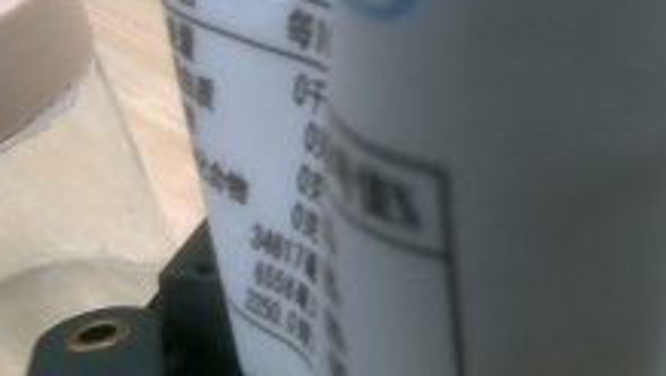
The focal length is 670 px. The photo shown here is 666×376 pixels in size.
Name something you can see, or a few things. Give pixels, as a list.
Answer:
- pouch (588, 142)

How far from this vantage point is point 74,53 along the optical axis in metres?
0.118

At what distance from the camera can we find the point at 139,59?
1.006ft

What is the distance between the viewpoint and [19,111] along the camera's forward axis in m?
0.108

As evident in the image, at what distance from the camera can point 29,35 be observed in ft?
0.354

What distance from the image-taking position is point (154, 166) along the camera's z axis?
23.7 cm

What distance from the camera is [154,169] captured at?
0.772ft
